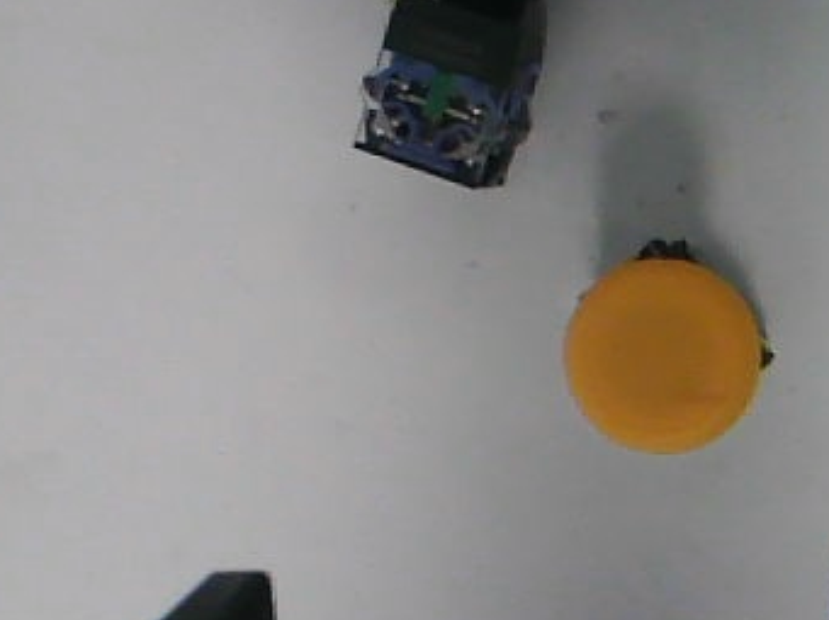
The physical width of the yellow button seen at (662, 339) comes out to 1.5 in.
